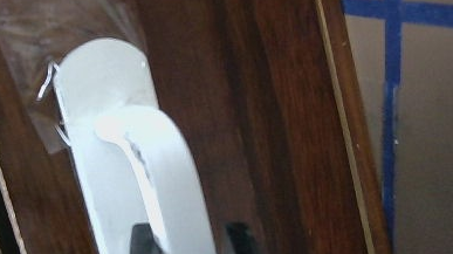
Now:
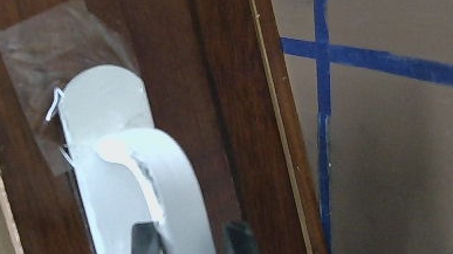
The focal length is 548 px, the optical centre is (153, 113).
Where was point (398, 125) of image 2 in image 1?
out of view
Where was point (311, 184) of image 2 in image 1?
[373, 163]
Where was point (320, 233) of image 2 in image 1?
[382, 218]
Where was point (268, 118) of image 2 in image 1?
[325, 89]
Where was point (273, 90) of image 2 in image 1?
[331, 57]
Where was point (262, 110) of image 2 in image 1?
[319, 79]
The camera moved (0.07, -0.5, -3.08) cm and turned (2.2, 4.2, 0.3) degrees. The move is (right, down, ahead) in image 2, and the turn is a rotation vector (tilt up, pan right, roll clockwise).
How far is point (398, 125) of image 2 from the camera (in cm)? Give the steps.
Match in image 1: out of view, so can't triangulate
Estimated depth ≈ 26.4 cm
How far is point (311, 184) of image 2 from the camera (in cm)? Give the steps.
Match in image 1: (373, 163)
Lens distortion: small
Without the rotation = (373, 163) rotated by (-2.2, -4.2, -0.3) degrees = (329, 182)
Shift in x = 329 - 311 = 18 px
Pixels from centre = 329 - 153 = 176 px
Depth = (focal length · move right - pixels from centre · move ahead) / shift = (548 · 0.07 - 176 · (-3.08)) / 18 = (38.36 - (-542.08)) / 18 = 580.44 / 18 = 32.2 cm
